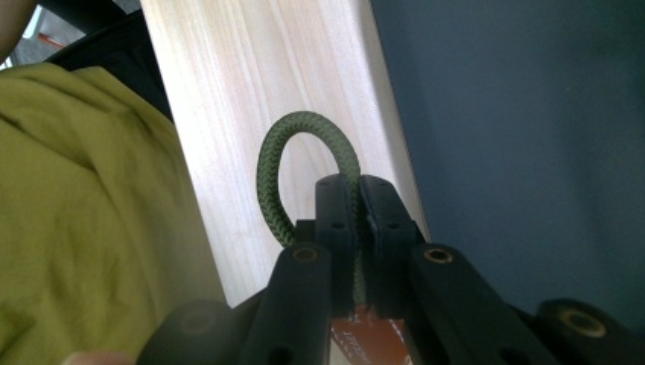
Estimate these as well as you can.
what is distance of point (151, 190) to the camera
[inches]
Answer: 10.0 inches or so.
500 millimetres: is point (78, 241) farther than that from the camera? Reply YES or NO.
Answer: NO
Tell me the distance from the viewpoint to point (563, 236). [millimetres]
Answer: About 173 millimetres.
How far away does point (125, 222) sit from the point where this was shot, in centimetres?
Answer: It's about 24.3 centimetres away.
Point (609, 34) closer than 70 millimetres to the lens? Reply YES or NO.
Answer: NO
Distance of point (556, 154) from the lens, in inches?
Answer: Looks like 6.7 inches.
